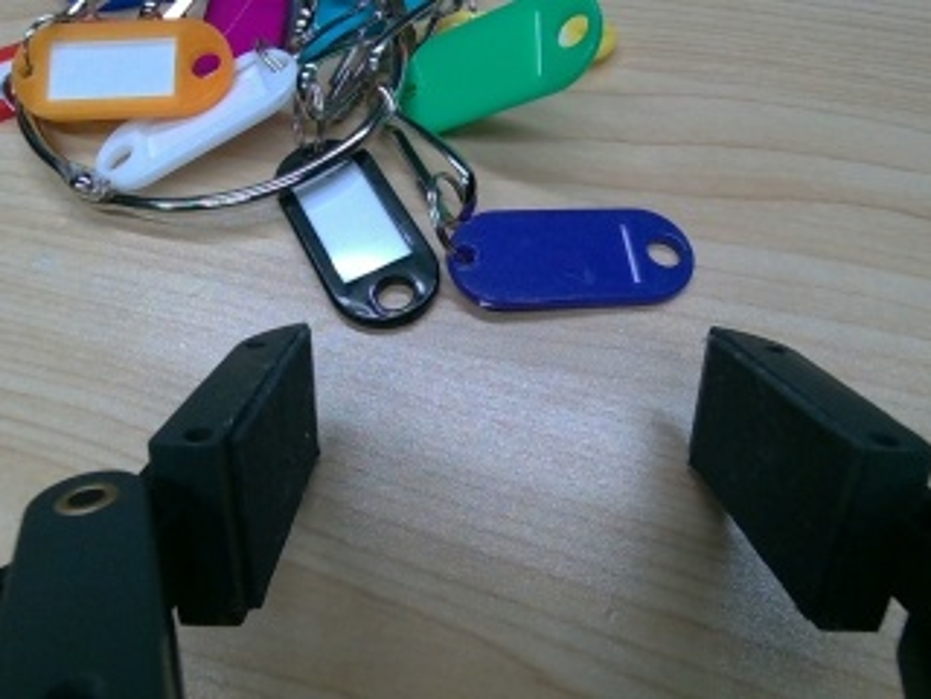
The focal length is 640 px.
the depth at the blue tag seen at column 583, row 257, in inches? 4.9
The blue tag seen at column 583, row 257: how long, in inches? 1.9
